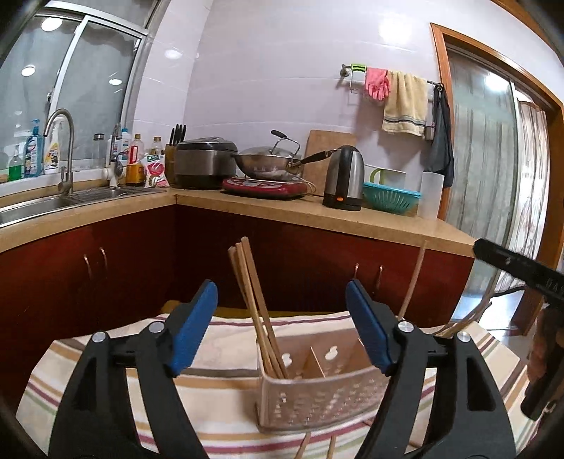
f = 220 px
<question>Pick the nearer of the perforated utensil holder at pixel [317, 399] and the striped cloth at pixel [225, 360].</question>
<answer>The perforated utensil holder.</answer>
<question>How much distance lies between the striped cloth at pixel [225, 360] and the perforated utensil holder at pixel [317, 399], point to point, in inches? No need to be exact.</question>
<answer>8 inches.</answer>
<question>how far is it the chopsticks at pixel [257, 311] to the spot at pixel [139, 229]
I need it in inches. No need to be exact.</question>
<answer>24 inches.</answer>
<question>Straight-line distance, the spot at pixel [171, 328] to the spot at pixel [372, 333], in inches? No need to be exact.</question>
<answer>3 inches.</answer>
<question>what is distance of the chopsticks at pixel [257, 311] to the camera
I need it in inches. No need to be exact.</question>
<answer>7 inches.</answer>
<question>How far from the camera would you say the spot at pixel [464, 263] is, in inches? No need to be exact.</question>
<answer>19 inches.</answer>
